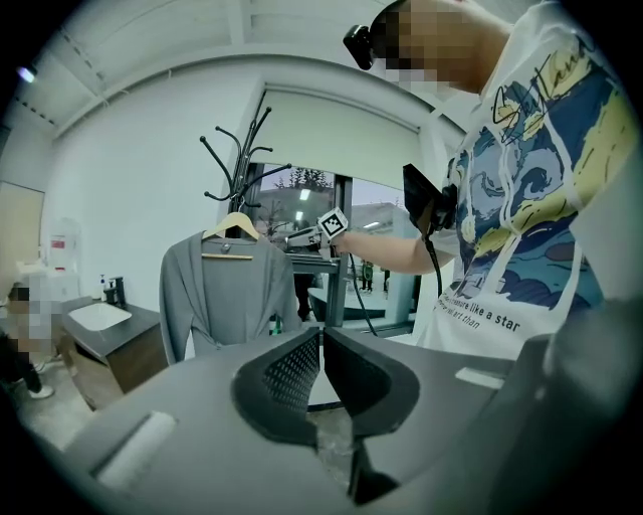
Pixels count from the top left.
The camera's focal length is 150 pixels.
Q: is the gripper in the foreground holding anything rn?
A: No, nothing visible between its jaws.
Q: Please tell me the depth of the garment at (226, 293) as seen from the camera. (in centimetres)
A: 45.6 cm
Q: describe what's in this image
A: A fisheye view of a white-walled room where a person in a white graphic-print shirt reaches toward a black coat rack with a grey garment on a wooden hanger, with a sink counter on the left and windows behind.
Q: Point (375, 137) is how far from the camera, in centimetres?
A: 102.9 cm
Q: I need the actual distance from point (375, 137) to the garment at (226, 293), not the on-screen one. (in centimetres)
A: 145.6 cm
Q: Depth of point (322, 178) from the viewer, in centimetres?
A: 108.7 cm
